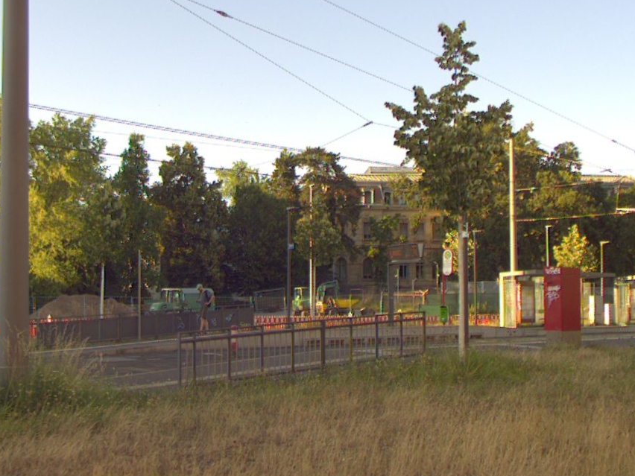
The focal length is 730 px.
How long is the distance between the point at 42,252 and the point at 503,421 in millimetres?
59220

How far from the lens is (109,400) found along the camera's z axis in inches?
337

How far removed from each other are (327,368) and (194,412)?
398 centimetres

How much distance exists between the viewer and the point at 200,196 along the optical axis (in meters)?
76.7

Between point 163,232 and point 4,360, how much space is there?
2650 inches

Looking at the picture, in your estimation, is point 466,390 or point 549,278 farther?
point 549,278

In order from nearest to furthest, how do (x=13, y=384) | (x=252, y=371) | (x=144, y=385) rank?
(x=13, y=384) → (x=144, y=385) → (x=252, y=371)

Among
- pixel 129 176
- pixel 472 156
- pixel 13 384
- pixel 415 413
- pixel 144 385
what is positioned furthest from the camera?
pixel 129 176

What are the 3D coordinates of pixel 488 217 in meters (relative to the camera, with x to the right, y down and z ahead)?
(17.96, -1.95, 83.23)

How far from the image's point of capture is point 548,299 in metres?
19.2

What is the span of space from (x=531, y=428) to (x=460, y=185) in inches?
258

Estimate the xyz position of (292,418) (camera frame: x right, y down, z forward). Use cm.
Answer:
(-31, 208, 874)

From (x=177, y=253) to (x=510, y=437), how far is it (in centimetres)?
7087

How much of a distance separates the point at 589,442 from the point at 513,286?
3227cm

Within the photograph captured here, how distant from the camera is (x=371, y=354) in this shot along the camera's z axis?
1308 cm

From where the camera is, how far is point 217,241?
74.4 m

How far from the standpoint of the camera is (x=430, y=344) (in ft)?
49.3

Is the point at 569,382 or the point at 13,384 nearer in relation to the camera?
the point at 13,384

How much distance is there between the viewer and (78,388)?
8799 millimetres

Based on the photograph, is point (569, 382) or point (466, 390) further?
point (569, 382)

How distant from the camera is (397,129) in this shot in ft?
45.6

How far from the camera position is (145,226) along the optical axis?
70152 millimetres

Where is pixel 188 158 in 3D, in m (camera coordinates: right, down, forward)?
(-13.74, -8.11, 77.10)
